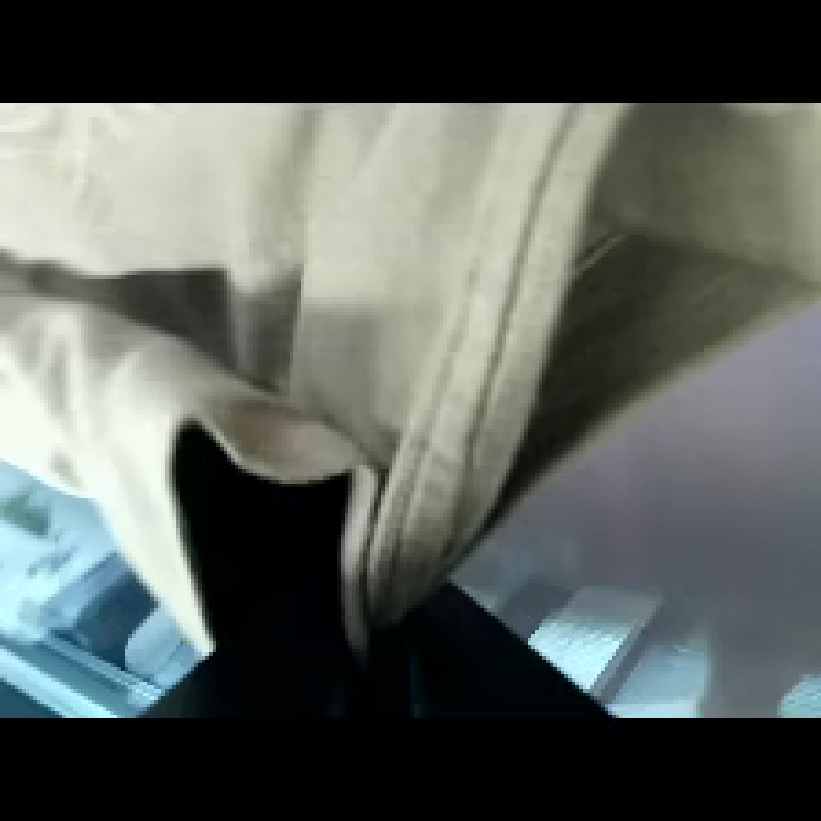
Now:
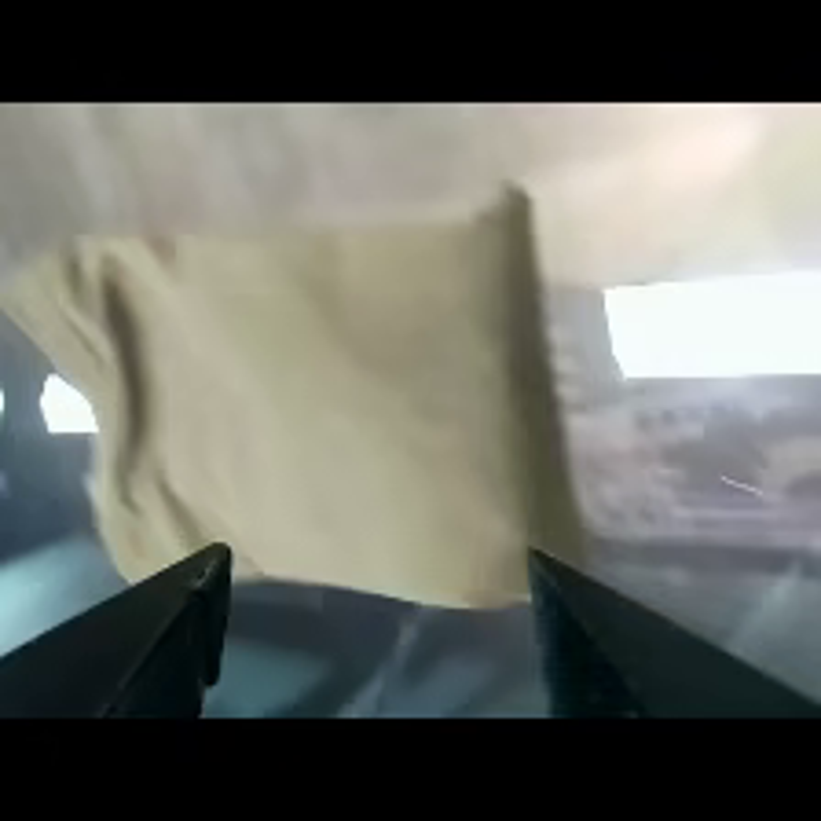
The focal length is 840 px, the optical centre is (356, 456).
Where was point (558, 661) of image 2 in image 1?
on the gripper
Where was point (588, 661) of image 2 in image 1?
on the gripper
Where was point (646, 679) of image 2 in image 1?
on the gripper
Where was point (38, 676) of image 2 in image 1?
on the gripper
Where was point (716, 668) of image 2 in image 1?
on the gripper
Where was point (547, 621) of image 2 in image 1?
on the gripper
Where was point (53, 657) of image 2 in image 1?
on the gripper
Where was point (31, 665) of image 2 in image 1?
on the gripper
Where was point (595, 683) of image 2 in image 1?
on the gripper
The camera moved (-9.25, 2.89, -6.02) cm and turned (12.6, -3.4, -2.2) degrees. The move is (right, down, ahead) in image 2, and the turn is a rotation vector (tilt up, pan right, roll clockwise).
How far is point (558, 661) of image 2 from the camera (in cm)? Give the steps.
In image 1: it moves with the camera, so can't triangulate
Depth by eye ≈ 17.0 cm
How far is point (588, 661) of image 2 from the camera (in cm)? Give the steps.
In image 1: it moves with the camera, so can't triangulate
Depth by eye ≈ 15.1 cm
